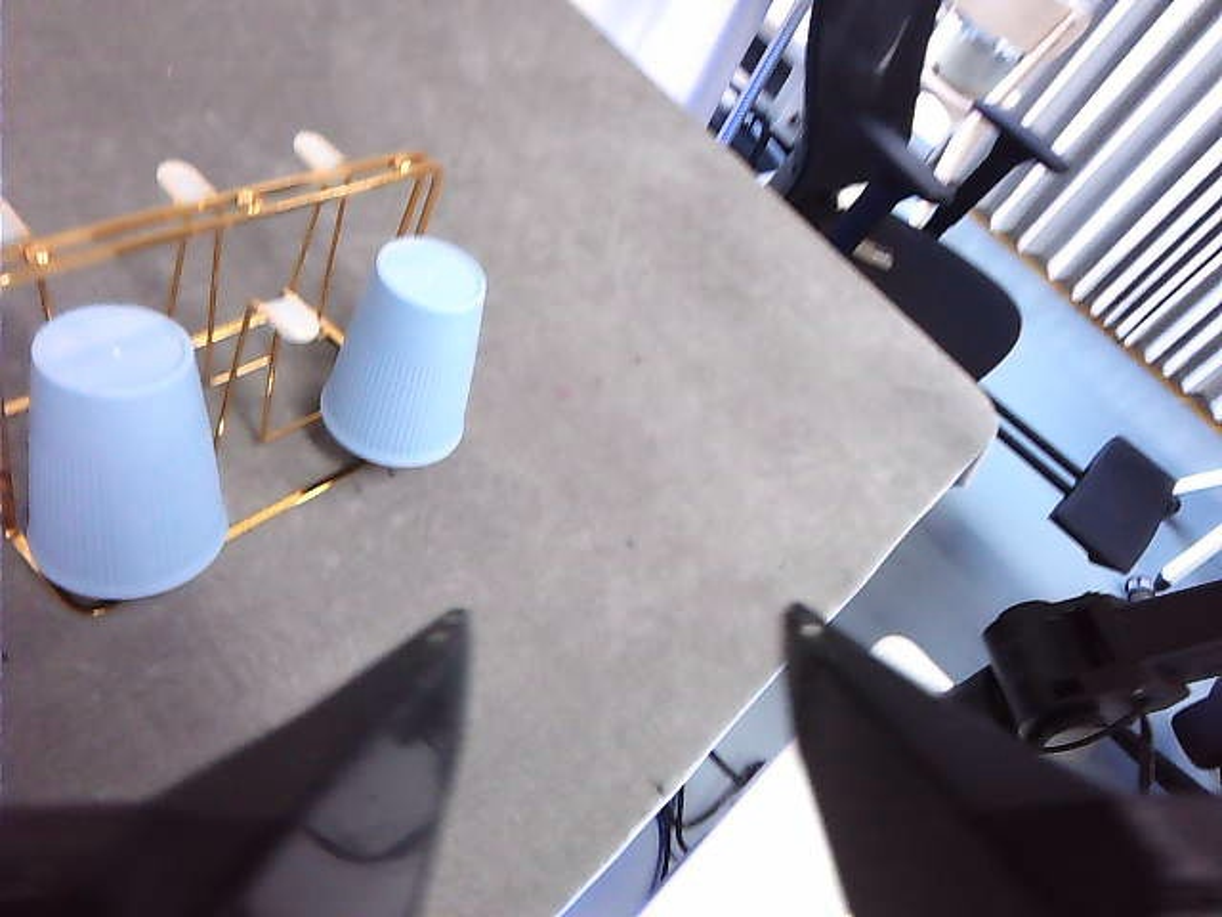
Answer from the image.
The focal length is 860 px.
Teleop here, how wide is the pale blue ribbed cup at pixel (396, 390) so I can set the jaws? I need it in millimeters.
71 millimeters
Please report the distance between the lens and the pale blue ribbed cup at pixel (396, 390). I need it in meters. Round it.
0.48 meters
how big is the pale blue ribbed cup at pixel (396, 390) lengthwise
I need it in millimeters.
134 millimeters
